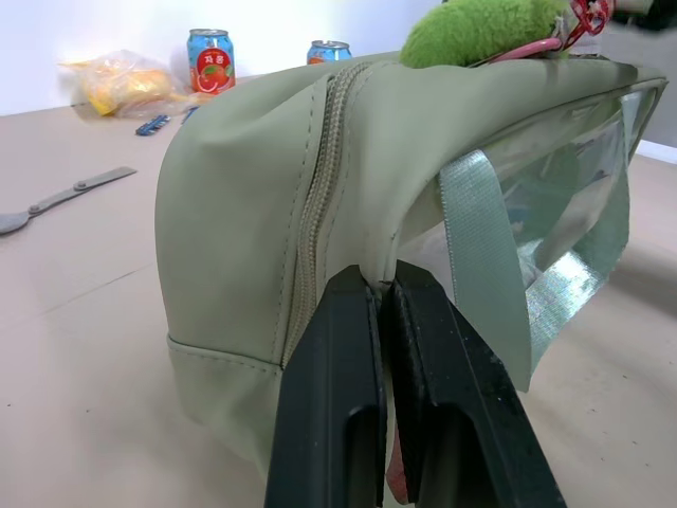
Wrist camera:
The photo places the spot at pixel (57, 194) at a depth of 346mm.
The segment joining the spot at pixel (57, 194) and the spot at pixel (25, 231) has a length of 57mm.
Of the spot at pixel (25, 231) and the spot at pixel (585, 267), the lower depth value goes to the spot at pixel (585, 267).
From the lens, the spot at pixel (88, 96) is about 498mm away.
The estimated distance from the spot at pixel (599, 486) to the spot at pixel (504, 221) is 143mm.
